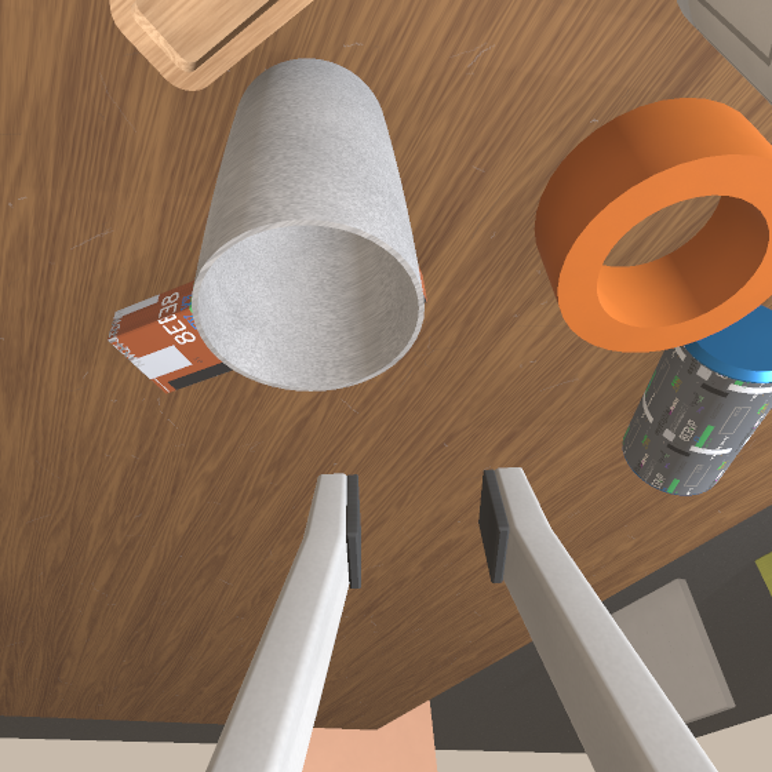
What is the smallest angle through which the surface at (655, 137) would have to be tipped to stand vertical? 0°.
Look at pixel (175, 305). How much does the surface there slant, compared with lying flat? 89°.
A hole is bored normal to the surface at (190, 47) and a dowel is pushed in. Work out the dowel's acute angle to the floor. 90°.
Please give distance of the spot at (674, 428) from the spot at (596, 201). 173 mm.
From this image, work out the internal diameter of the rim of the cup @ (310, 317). 70 mm.
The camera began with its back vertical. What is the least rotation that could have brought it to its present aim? 40°.
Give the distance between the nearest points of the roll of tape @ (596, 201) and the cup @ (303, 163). 79 mm.
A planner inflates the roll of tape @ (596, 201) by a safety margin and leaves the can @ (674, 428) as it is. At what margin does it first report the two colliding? 14 mm.
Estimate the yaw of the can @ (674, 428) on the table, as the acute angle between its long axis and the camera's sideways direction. 90°.
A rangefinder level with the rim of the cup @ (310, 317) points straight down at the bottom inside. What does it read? 108 mm.
